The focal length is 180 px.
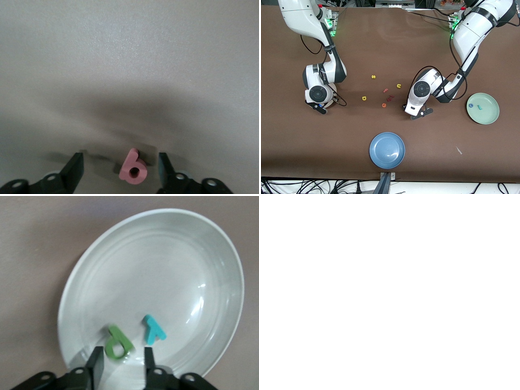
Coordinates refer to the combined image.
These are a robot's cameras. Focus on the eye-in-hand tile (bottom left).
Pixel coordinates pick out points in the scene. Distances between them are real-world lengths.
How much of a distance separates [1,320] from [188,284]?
18.0 cm

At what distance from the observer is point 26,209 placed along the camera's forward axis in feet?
0.455

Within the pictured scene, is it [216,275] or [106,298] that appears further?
[216,275]

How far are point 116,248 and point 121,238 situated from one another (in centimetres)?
1.0

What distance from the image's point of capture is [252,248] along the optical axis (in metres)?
0.222

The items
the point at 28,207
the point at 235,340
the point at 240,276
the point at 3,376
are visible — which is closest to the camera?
the point at 28,207

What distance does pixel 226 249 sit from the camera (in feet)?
0.597

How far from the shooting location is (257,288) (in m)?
0.244

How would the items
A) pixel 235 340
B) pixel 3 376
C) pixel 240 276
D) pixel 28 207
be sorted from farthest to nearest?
pixel 235 340
pixel 240 276
pixel 3 376
pixel 28 207

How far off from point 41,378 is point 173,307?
0.141 meters

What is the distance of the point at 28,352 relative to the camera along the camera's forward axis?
0.166m

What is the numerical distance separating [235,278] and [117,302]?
0.135 m

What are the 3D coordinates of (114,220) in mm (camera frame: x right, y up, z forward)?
(-13, 64, 161)

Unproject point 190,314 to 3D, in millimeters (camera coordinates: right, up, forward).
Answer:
(71, -25, 210)

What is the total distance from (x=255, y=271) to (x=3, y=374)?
0.304 metres

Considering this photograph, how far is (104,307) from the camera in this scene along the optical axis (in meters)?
0.173

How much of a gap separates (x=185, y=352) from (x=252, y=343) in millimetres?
131

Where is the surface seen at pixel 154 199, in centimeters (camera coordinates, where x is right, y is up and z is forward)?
(2.4, 8.7, 16.7)

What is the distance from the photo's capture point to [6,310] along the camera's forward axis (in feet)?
0.498

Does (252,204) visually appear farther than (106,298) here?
Yes

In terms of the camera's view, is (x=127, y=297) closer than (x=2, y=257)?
No

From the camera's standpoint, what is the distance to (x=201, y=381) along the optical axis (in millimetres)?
104

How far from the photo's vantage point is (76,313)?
0.506 ft
